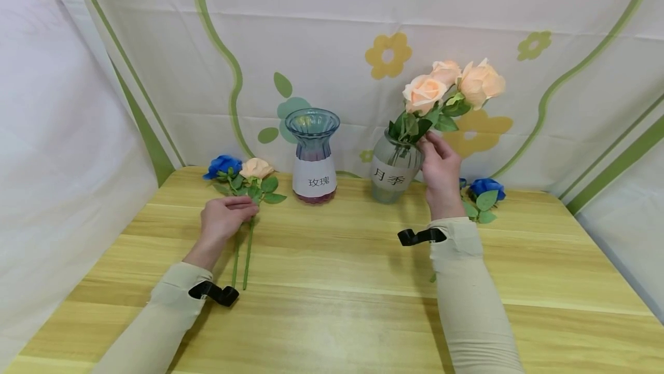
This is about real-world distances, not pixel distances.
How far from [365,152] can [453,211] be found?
27.1 centimetres

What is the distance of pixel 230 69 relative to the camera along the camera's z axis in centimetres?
46.6

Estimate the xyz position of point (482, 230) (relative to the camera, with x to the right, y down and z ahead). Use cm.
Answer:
(34.0, 10.7, 54.4)

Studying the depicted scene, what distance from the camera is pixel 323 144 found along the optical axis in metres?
0.460

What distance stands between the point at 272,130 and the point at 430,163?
14.36 inches

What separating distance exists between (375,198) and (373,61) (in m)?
0.312

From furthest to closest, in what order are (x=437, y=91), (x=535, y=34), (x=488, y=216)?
(x=488, y=216)
(x=535, y=34)
(x=437, y=91)

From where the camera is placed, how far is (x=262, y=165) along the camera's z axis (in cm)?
60.8

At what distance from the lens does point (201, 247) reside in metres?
0.378

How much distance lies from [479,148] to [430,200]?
0.263 metres

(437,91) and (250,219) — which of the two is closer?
(437,91)

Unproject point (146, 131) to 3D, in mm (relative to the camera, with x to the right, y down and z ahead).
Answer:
(-415, -139, 537)

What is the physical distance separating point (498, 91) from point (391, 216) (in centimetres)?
32.7

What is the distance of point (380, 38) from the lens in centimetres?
40.4

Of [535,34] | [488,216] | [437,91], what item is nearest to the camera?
[437,91]

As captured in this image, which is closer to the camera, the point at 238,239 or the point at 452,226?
the point at 452,226

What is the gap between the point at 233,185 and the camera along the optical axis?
606 mm

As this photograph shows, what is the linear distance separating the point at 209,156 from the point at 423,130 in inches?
20.82

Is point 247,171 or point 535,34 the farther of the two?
point 247,171

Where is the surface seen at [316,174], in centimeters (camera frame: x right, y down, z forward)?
(-3.3, -3.0, 49.9)

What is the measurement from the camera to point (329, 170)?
0.506m

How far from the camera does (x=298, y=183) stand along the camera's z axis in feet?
1.696

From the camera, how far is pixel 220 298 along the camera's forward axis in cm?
37.5
